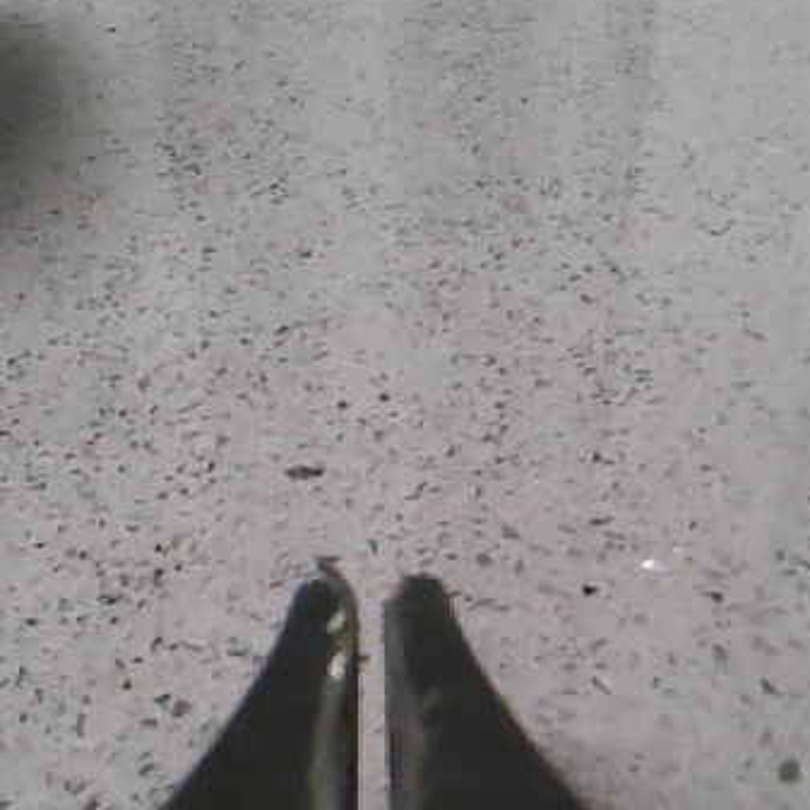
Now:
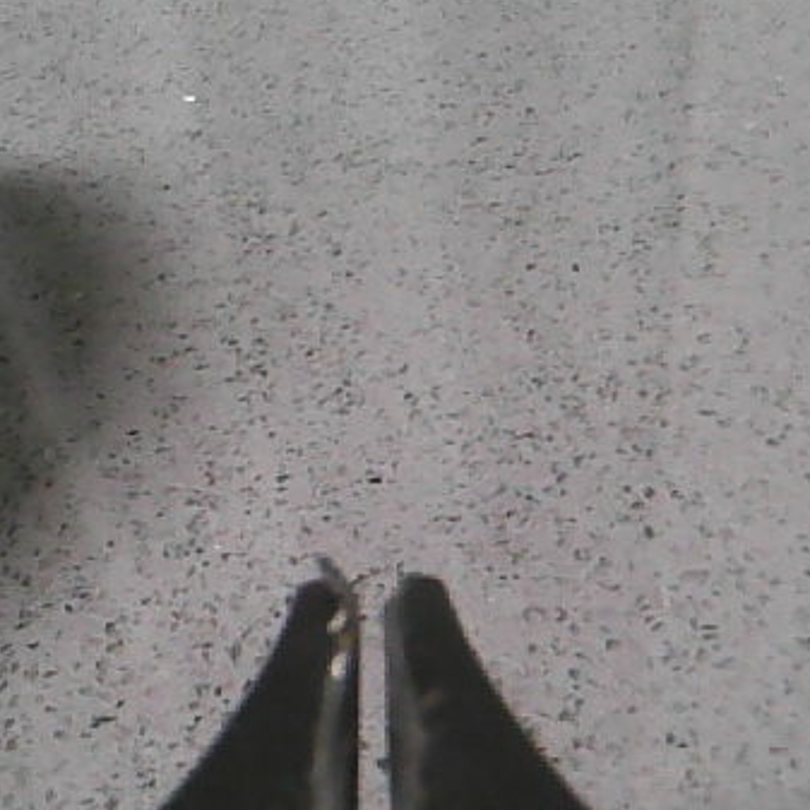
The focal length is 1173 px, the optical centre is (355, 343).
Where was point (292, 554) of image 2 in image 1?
[212, 308]
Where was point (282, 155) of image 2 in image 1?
[233, 10]
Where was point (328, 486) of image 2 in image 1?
[255, 257]
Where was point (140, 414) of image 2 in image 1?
[64, 198]
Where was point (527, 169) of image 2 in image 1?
[481, 28]
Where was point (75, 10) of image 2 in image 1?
out of view
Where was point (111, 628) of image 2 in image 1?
[12, 361]
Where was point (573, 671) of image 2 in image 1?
[499, 404]
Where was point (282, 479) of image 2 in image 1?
[207, 251]
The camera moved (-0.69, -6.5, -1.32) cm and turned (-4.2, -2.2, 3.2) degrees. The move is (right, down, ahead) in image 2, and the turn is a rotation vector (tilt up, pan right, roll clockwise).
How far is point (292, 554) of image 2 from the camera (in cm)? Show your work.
Same point in image 1: (212, 308)
Lens distortion: small
Corrected for the turn = (212, 308) rotated by (4.2, 2.2, -3.2) degrees = (253, 229)
Parallax in y = 229 − 554 = -325 px
Pixels from centre = 229 − 343 = -114 px
Depth = (focal length × move down − pixels from centre × move ahead) ÷ parallax = (1173 × (-6.5) − (-114) × (-1.32)) ÷ (-325) = (-7624.5 − 150.48) ÷ (-325) = -7774.98 ÷ (-325) = 23.9 cm
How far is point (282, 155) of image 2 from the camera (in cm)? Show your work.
Same point in image 1: (233, 10)
Lens distortion: small
Corrected for the turn = (233, 10) rotated by (4.2, 2.2, -3.2) degrees = (255, -77)
Parallax in y = -77 − 155 = -232 px
Pixels from centre = -77 − 343 = -420 px
Depth = (focal length × move down − pixels from centre × move ahead) ÷ parallax = (1173 × (-6.5) − (-420) × (-1.32)) ÷ (-232) = (-7624.5 − 554.4) ÷ (-232) = -8178.9 ÷ (-232) = 35.3 cm
